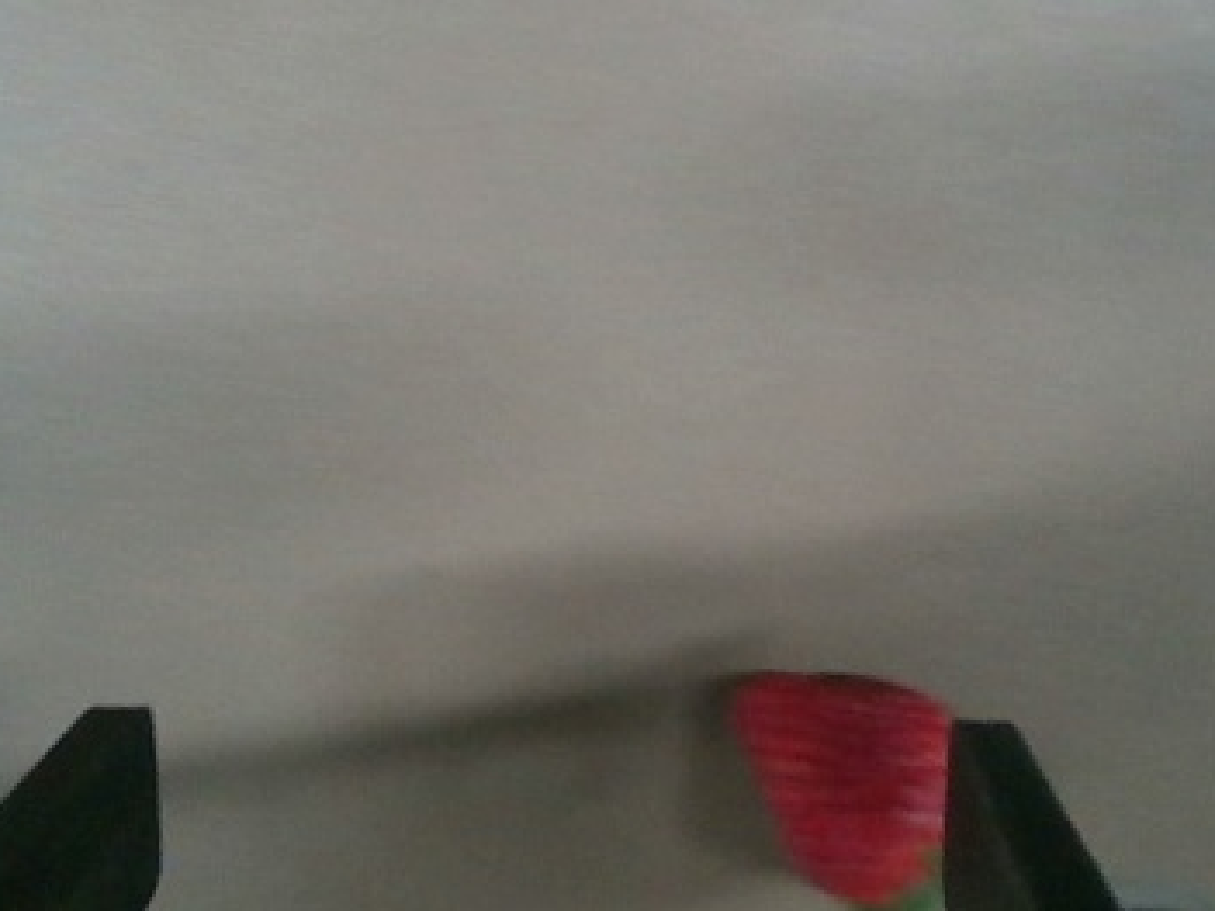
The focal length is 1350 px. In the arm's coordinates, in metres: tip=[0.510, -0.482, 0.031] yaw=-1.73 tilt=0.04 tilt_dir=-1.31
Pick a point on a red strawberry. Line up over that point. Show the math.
Red strawberry: at (846, 749)
Going straight down, the gripper lands at: (559, 685)
Offset right in the picture ≈ 0.039 m
Offset up in the picture ≈ -0.004 m
Picture right, in the arm's axes = (cos(yaw), sin(yaw)) = (cos(-1.73), sin(-1.73)) = (-0.159, -0.987)
Picture up, in the arm's axes = (-sin(yaw), cos(yaw)) = (0.987, -0.159)
Move = offset right · picture right + offset up · picture up = 0.039 · (-0.159, -0.987) + (-0.004) · (0.987, -0.159) = (-0.010, -0.038) m
New position = tip + move = (0.510, -0.482) + (-0.010, -0.038) = (0.500, -0.520) m
Distance to move = √((-0.010)² + (-0.038)²) = 0.039 m
Lined up to begin with (within 0.02 m)? 0.039 ≥ 0.02, so no
